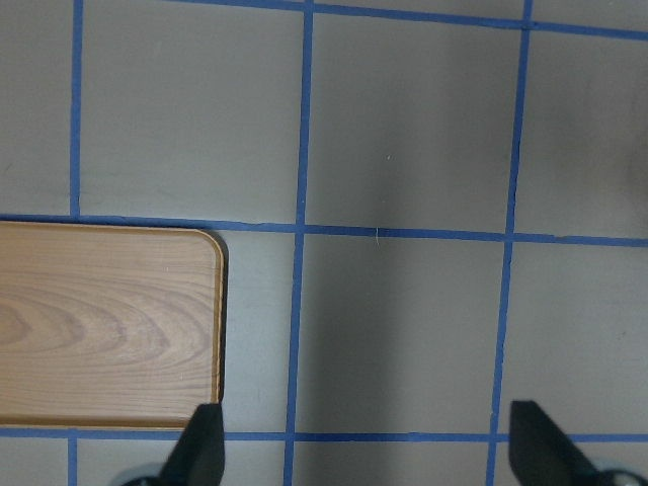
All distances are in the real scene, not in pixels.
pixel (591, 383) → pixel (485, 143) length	12 in
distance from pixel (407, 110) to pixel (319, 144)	4 in
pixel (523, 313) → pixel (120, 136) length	20 in
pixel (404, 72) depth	21 in
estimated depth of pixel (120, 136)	20 in
